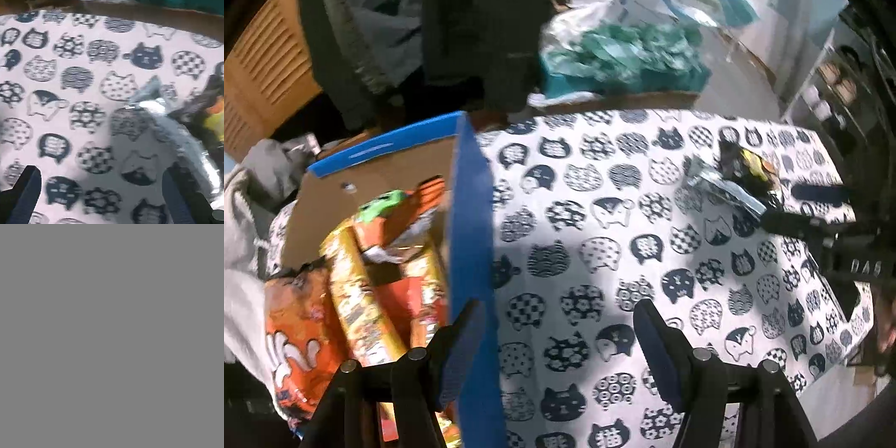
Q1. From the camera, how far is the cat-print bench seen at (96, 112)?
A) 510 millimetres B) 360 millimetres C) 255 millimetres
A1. C)

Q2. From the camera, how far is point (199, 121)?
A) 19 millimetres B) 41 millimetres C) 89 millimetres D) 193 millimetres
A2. D)

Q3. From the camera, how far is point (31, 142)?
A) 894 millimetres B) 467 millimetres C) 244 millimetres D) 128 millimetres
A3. C)

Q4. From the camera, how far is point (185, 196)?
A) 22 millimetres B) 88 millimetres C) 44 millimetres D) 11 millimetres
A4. B)

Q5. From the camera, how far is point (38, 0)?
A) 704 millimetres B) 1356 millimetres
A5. A)

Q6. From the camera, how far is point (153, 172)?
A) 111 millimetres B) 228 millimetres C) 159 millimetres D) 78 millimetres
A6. B)

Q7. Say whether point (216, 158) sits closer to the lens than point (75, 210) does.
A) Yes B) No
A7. A)

